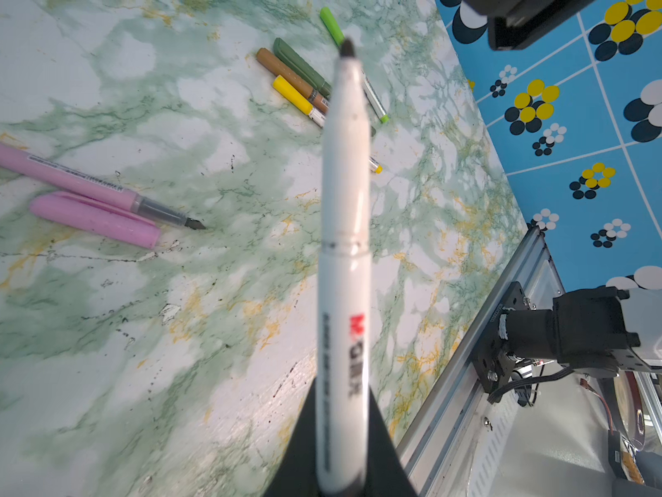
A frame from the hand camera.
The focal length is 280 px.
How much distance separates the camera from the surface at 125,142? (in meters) 0.18 m
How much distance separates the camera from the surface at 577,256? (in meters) 0.58 m
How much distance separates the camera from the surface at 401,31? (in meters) 0.42 m
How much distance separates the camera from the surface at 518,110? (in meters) 0.55 m
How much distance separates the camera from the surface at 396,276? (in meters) 0.31 m
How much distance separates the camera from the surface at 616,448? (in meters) 0.57 m
